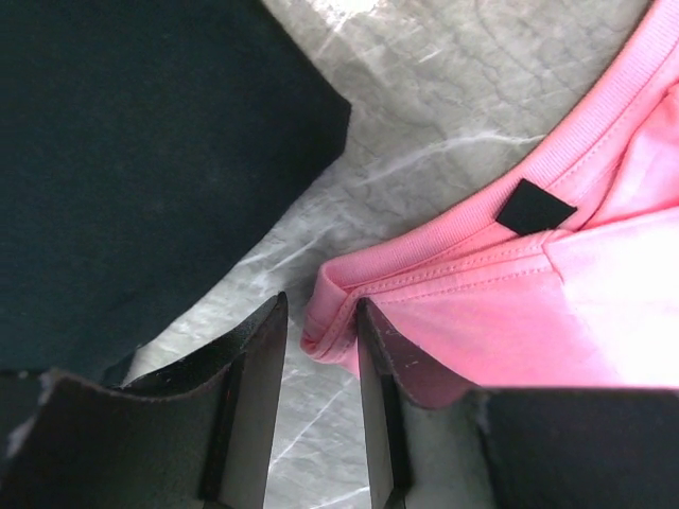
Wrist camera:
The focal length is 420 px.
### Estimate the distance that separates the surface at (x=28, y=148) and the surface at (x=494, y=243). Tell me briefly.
A string stretched from the surface at (x=28, y=148) to the surface at (x=494, y=243) would measure 0.14 metres.

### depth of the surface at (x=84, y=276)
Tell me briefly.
The z-distance from the camera to the surface at (x=84, y=276) is 0.13 metres.

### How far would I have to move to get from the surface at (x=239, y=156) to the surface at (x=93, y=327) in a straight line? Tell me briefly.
Going straight from the surface at (x=239, y=156) to the surface at (x=93, y=327) covers 0.08 metres.

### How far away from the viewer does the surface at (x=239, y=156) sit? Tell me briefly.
In this image, the depth of the surface at (x=239, y=156) is roughly 0.11 metres.

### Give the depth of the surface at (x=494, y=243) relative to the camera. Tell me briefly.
The z-distance from the camera to the surface at (x=494, y=243) is 0.14 metres.

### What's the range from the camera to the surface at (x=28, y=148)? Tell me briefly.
Along the camera's viewing axis, the surface at (x=28, y=148) is 0.12 metres out.

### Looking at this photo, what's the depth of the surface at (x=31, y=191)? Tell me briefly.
In this image, the depth of the surface at (x=31, y=191) is roughly 0.12 metres.

